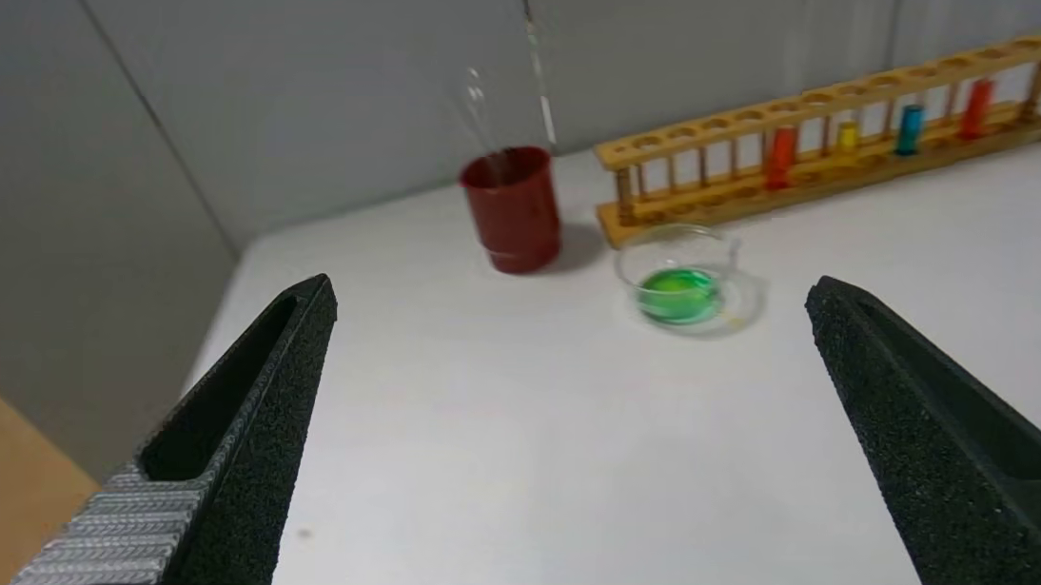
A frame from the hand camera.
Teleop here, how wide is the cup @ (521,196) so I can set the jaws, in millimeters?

75 mm

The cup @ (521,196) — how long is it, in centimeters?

11.1 cm

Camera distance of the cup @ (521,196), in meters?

0.505 m

